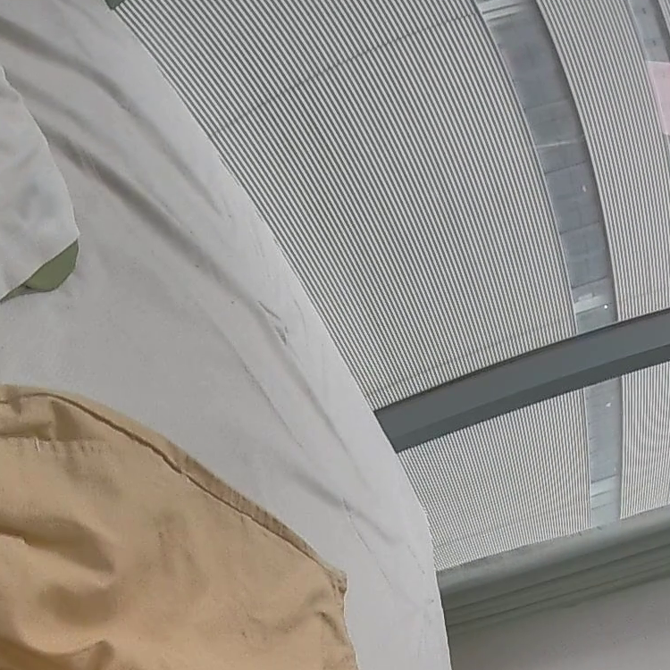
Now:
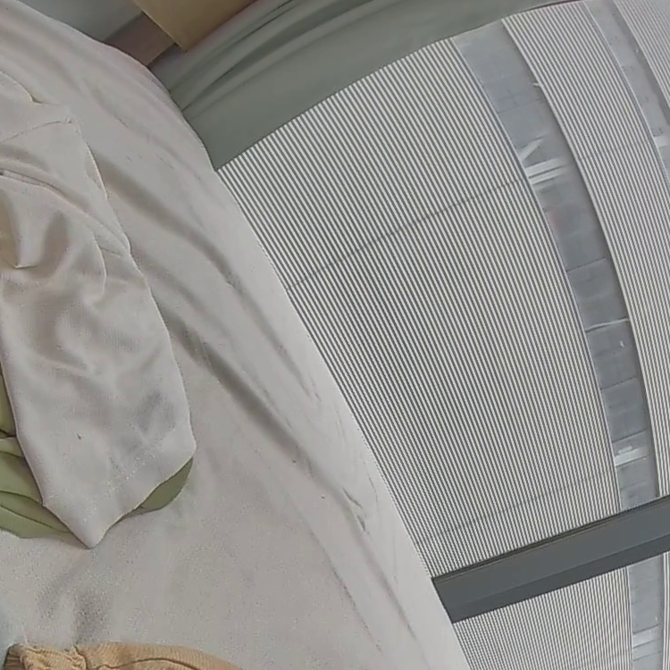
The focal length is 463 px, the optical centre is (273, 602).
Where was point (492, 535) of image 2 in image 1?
[433, 363]
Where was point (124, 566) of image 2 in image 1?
[14, 332]
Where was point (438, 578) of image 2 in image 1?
[381, 409]
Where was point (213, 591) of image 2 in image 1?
[107, 362]
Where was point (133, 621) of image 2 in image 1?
[23, 372]
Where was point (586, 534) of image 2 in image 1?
[529, 361]
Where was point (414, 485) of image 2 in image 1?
[350, 314]
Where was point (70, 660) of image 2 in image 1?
out of view
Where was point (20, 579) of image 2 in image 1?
out of view
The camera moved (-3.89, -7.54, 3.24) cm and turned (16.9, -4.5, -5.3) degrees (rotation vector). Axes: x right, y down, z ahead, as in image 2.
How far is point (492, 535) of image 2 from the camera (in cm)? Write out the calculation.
Match in image 1: (433, 363)
Lens distortion: too large to triangulate
Depth ≈ 136.8 cm
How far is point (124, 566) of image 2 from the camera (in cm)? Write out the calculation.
Match in image 1: (14, 332)
Lens distortion: too large to triangulate
Depth ≈ 23.4 cm
